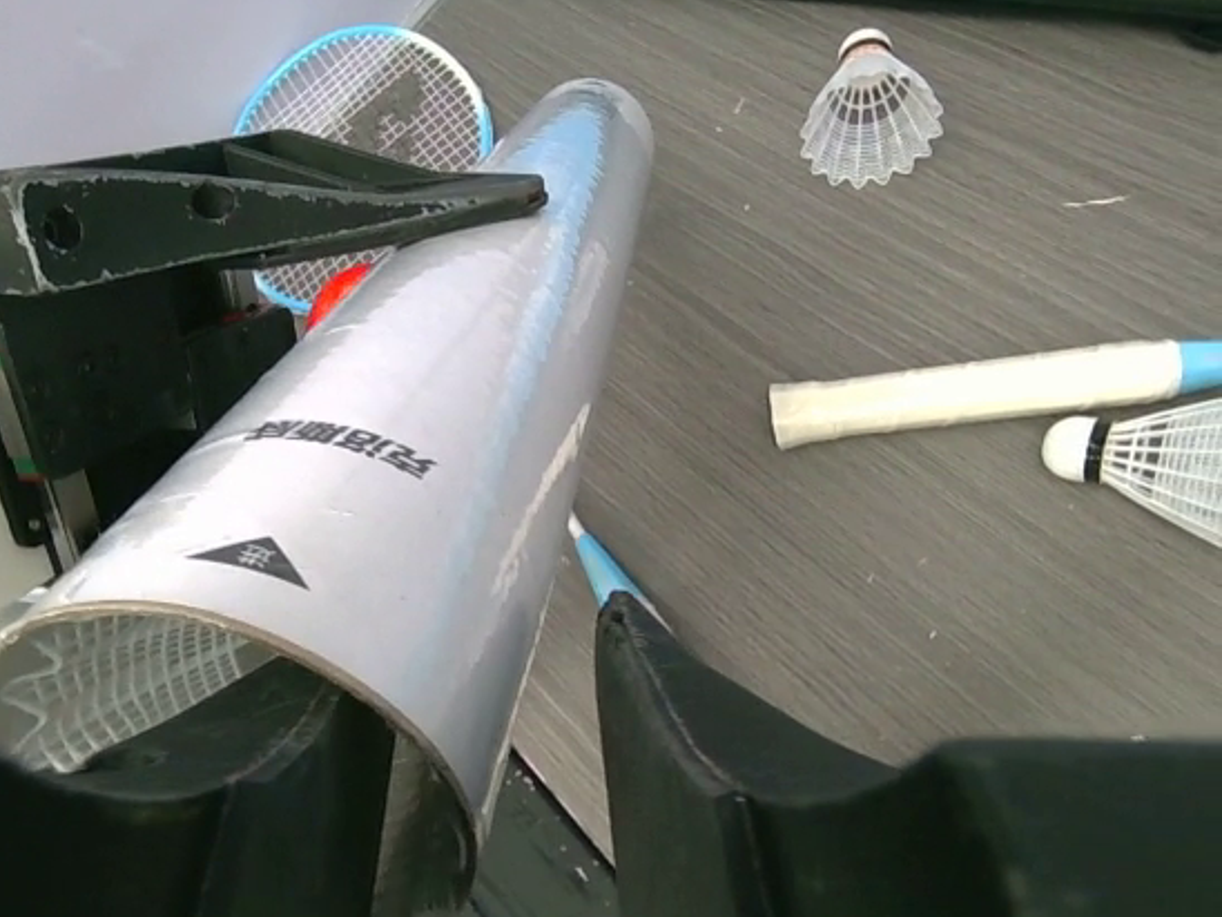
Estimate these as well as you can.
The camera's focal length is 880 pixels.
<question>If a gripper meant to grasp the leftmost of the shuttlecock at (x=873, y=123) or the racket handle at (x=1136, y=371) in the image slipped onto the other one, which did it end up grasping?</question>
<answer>the racket handle</answer>
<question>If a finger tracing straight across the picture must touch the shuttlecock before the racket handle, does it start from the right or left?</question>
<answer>left</answer>
